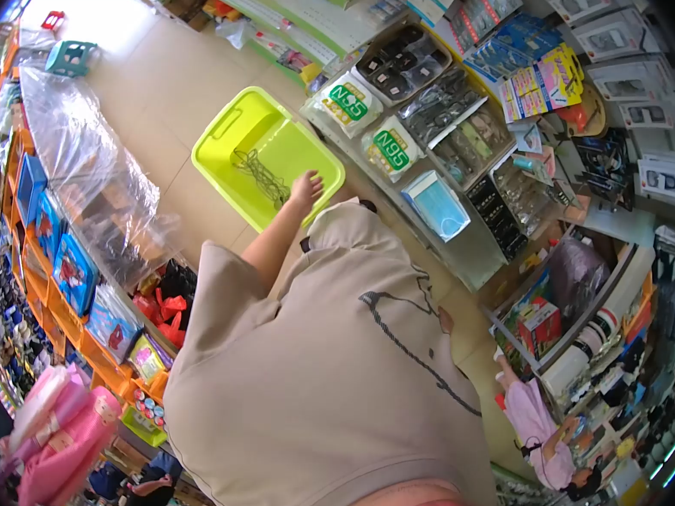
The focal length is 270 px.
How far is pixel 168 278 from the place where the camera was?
1378 mm

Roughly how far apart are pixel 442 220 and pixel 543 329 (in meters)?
1.351

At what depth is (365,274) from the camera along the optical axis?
408 mm

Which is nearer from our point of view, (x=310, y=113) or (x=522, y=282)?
(x=310, y=113)

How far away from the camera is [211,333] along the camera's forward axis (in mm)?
223

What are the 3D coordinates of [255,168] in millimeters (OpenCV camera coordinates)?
(-368, -382, 1109)

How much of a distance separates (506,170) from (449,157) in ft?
0.607

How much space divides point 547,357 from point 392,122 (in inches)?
50.84

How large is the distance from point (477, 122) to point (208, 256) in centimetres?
78.1

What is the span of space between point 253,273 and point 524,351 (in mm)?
1549

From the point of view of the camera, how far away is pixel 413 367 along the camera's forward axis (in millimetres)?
243

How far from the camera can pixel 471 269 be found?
0.782 meters

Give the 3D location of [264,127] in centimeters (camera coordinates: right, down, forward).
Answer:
(-31.7, -54.8, 103.3)

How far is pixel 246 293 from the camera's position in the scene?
0.393m

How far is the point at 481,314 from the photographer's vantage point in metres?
1.728

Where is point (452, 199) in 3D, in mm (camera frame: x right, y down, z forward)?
(313, -147, 667)

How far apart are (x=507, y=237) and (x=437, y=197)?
268 mm

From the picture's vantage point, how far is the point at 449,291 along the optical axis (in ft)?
5.578

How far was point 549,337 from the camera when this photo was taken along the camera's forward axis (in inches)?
52.92
